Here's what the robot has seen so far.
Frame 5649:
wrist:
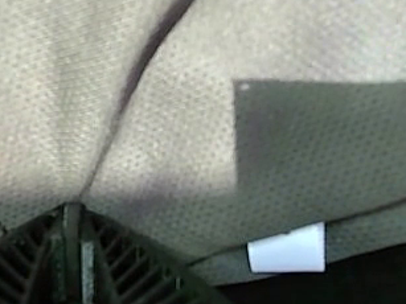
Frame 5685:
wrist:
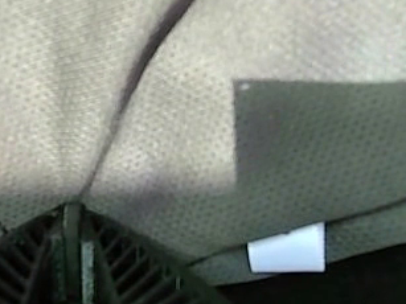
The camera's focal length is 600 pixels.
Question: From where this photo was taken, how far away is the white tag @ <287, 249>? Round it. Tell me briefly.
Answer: 5 inches.

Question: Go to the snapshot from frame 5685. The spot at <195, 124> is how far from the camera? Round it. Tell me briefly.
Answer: About 5 inches.

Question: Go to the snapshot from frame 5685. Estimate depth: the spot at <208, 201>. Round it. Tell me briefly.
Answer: Maybe 5 inches.

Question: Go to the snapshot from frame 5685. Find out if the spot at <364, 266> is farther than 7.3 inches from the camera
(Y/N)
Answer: N

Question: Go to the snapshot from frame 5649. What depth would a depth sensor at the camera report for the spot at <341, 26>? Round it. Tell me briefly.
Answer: 5 inches from the camera.

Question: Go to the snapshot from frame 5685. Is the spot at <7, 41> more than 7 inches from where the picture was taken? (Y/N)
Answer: N

